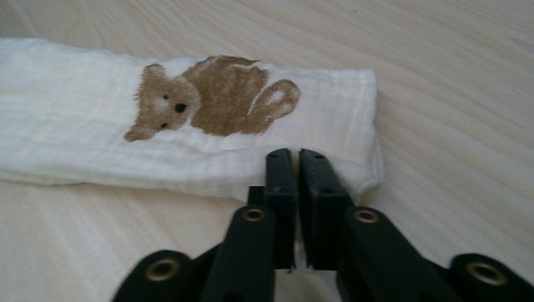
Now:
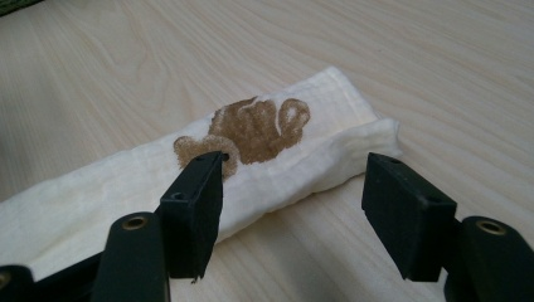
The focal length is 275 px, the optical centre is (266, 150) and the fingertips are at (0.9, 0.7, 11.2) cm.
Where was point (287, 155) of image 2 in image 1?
[236, 140]
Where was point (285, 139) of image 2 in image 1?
[249, 121]
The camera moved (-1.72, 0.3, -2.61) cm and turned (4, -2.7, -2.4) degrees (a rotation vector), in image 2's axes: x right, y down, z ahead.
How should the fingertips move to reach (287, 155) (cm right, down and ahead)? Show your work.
Same point in image 1: (236, 140)
Lens distortion: small
Without the rotation = (236, 140) rotated by (-4, 2.7, 2.4) degrees = (249, 158)
Shift in x = 249 − 287 = -38 px
Pixels from centre = 249 − 266 = -17 px
Depth = (focal length × move right − pixels from centre × move ahead) ÷ shift = (275 × (-1.72) − (-17) × (-2.61)) ÷ (-38) = (-473 − 44.37) ÷ (-38) = -517.37 ÷ (-38) = 13.6 cm
Right of the camera = (x − centre x) × depth ÷ focal length = (287 − 266) × 13.6 ÷ 275 = 1.0 cm
Down from the camera = (y − centre y) × depth ÷ focal length = (155 − 150) × 13.6 ÷ 275 = 0.2 cm
From the fingertips = (right, down, depth) − fingertips = (1.0, 0.2, 13.6) − (0.9, 0.7, 11.2) = (0.1, -0.5, 2.4) cm
Is that point where the fingertips would close? no
